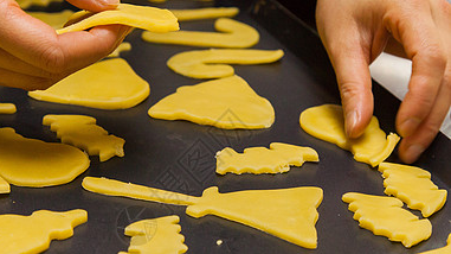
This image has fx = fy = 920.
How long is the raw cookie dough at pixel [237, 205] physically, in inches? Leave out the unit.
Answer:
4.8
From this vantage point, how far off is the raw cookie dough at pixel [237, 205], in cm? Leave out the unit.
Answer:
47.5
